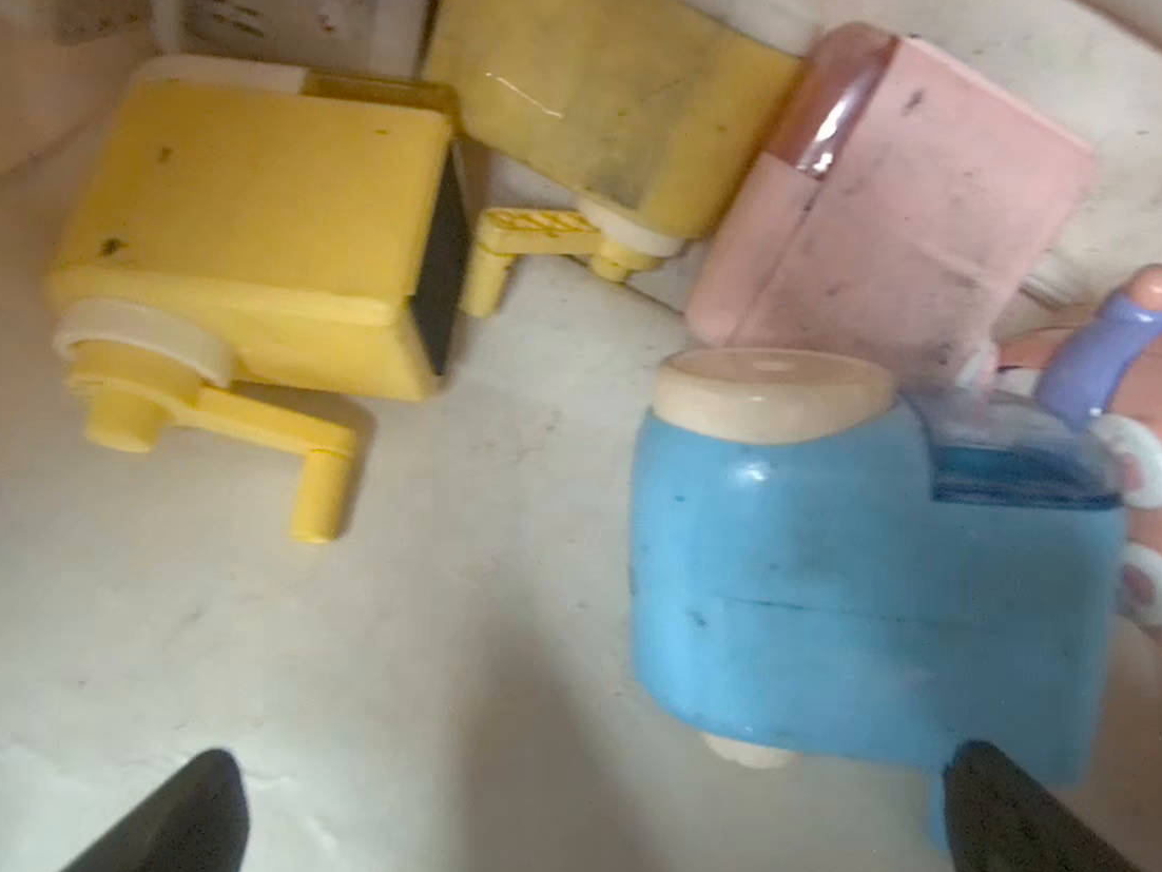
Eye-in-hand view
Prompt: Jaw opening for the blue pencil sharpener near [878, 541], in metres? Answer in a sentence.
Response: The width of the blue pencil sharpener near [878, 541] is 0.084 metres.

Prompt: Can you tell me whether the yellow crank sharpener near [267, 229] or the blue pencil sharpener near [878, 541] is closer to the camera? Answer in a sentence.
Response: Looking at the yellow crank sharpener near [267, 229] and the blue pencil sharpener near [878, 541], what sits nearer the lens is the blue pencil sharpener.

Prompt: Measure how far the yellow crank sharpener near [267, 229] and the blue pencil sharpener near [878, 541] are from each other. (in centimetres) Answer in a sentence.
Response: As the crow flies, the yellow crank sharpener near [267, 229] to the blue pencil sharpener near [878, 541] is 13.6 centimetres.

